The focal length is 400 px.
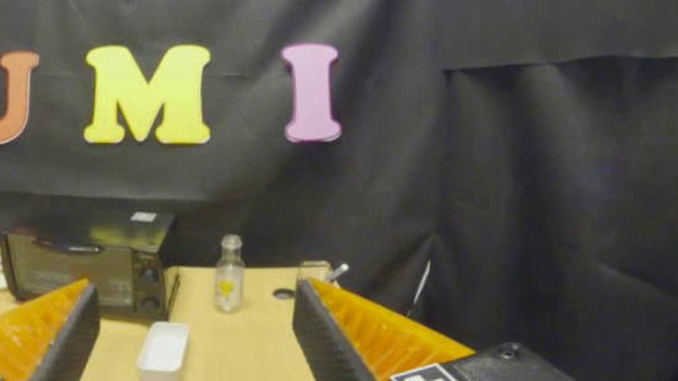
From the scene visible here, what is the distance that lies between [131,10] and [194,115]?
15.49 inches

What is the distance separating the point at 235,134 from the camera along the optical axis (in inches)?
39.84

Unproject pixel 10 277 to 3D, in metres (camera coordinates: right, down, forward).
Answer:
(-0.629, 0.237, 0.565)

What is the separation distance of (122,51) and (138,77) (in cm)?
9.8

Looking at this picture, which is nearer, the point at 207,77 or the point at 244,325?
the point at 244,325

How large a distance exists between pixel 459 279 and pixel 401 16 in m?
0.906

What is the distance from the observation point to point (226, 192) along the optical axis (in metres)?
1.032

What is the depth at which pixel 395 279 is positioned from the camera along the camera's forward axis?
4.242 feet

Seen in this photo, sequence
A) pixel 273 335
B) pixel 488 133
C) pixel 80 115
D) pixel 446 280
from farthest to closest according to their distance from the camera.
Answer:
pixel 446 280 > pixel 488 133 > pixel 80 115 > pixel 273 335

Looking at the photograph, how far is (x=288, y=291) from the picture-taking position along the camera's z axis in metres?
0.906

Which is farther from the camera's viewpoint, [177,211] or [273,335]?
[177,211]

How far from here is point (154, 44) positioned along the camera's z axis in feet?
2.949

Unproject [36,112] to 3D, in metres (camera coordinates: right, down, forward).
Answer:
(-0.809, -0.227, 0.802)

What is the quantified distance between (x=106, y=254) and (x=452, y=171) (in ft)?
3.223

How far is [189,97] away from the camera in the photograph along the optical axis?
95.9 cm

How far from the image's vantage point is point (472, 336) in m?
1.034

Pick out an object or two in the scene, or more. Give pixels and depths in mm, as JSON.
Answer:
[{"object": "oven", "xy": [89, 264], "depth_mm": 608}, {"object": "white rectangular tray", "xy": [163, 353], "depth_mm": 558}]

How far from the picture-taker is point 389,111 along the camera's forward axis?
115.2cm
